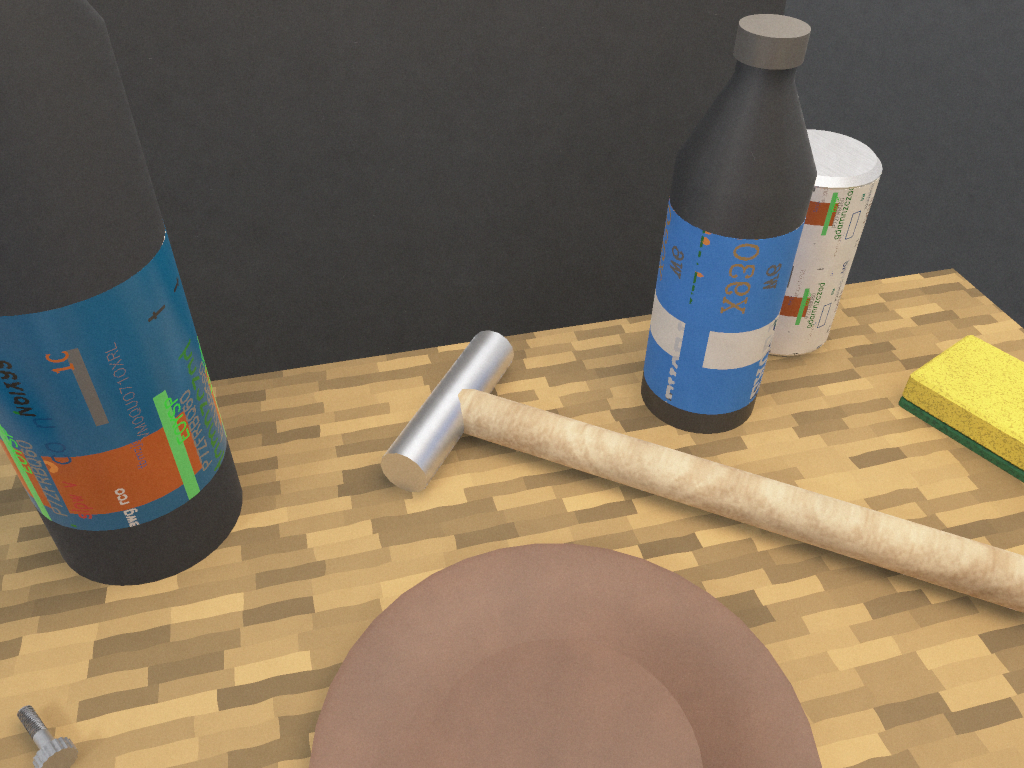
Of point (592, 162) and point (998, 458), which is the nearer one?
point (998, 458)

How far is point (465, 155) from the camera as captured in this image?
2.576ft

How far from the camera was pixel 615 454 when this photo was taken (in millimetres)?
429

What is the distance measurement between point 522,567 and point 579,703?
6.5cm

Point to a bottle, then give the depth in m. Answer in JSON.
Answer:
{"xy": [731, 236], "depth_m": 0.391}

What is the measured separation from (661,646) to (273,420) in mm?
246

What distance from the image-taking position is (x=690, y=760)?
331mm

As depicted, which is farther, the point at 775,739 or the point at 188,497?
the point at 188,497

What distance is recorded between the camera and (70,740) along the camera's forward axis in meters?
0.330

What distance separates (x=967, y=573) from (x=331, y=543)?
29.4 centimetres

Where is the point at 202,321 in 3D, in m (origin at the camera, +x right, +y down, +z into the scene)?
(-0.302, -0.061, 0.827)

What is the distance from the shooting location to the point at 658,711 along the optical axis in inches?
13.62

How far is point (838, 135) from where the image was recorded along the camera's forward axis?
1.586ft

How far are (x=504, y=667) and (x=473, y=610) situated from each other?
0.091 feet

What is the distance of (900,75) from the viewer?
3051 millimetres

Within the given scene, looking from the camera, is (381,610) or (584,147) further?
(584,147)

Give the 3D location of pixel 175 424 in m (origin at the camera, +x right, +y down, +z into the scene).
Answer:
(-0.141, 0.017, 0.356)

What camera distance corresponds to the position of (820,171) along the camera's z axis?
0.450m
